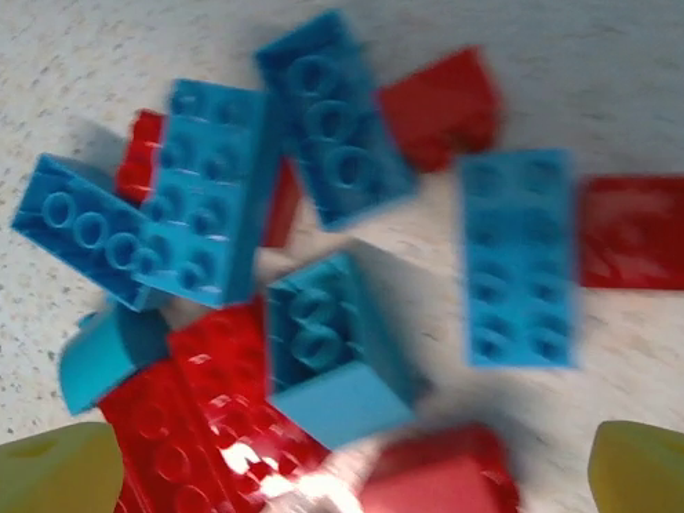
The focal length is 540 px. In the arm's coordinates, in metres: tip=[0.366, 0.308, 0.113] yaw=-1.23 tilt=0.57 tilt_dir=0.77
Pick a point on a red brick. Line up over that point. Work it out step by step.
Red brick: pixel (447, 491)
Going straight down, the gripper lands at: (422, 363)
Error right in the image ≈ 0.010 m
Error up in the image ≈ -0.030 m
Image right, in the arm's axes = (cos(yaw), sin(yaw)) = (cos(-1.23), sin(-1.23)) = (0.334, -0.942)
Image up, in the arm's axes = (-sin(yaw), cos(yaw)) = (0.942, 0.334)
Move = error right × image right + error up × image up = 0.010 × (0.334, -0.942) + (-0.030) × (0.942, 0.334) = (-0.025, -0.019) m
Goal = tip + move = (0.366, 0.308) + (-0.025, -0.019) = (0.341, 0.289) m
Distance to move = √((-0.025)² + (-0.019)²) = 0.031 m
Lined up already (within 0.02 m)? 0.031 ≥ 0.02, so no
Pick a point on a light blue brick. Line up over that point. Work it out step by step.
Light blue brick: pixel (323, 346)
Going straight down, the gripper lands at: (422, 363)
Error right in the image ≈ -0.028 m
Error up in the image ≈ 0.009 m
Image right, in the arm's axes = (cos(yaw), sin(yaw)) = (cos(-1.23), sin(-1.23)) = (0.334, -0.942)
Image up, in the arm's axes = (-sin(yaw), cos(yaw)) = (0.942, 0.334)
Move = error right × image right + error up × image up = -0.028 × (0.334, -0.942) + 0.009 × (0.942, 0.334) = (-0.001, 0.029) m
Goal = tip + move = (0.366, 0.308) + (-0.001, 0.029) = (0.365, 0.337) m
Distance to move = √((-0.001)² + 0.029²) = 0.029 m
Lined up already (within 0.02 m)? 0.029 ≥ 0.02, so no
